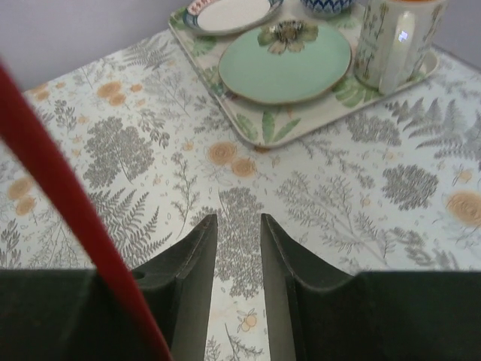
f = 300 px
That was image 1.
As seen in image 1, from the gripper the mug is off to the right.
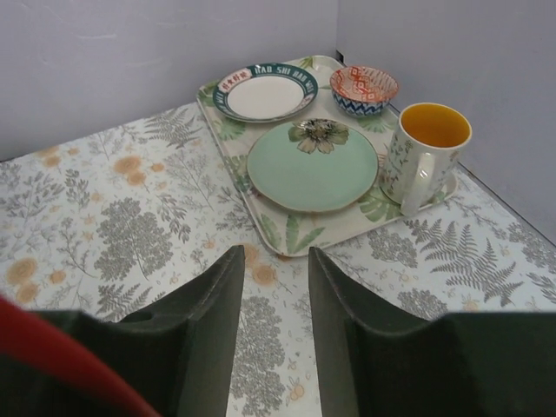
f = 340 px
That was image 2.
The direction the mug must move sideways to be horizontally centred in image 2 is left.
